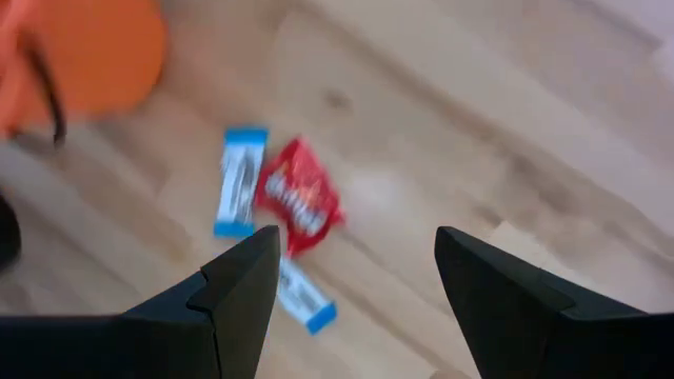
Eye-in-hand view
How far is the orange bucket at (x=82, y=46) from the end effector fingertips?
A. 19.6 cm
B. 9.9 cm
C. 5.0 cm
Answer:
A
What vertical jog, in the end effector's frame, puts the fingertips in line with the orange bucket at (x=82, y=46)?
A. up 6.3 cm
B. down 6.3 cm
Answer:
A
